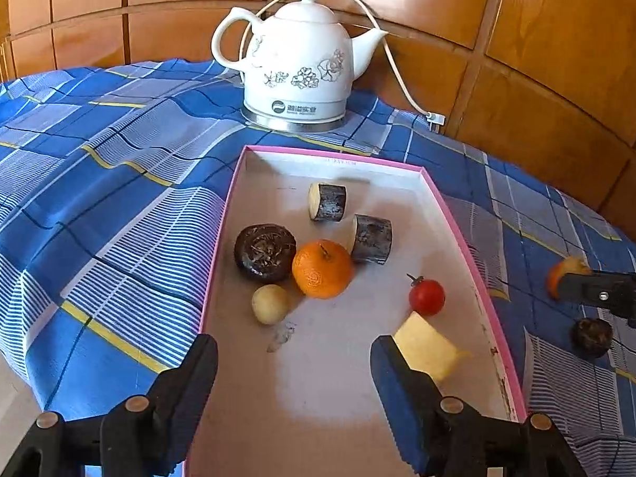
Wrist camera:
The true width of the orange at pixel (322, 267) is 3.8 cm.
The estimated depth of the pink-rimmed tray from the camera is 14.7 cm.
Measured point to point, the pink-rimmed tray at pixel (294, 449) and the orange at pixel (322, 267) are 10.9 cm apart.
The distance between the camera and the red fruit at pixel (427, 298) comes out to 20.5 cm.
